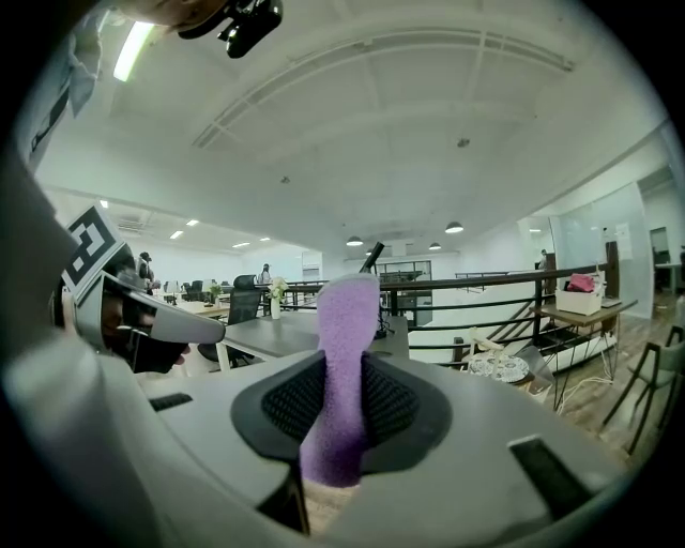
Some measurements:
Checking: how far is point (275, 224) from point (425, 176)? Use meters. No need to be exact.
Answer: Around 3.8 m.
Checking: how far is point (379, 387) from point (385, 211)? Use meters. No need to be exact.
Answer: Around 5.3 m.
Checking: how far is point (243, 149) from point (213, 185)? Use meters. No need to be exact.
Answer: Around 0.9 m.
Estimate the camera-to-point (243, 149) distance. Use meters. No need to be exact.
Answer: Around 2.4 m.
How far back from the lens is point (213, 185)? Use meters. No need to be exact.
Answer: Around 2.2 m.
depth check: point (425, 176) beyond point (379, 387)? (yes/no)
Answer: Yes.
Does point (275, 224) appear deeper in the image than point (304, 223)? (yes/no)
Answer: No.
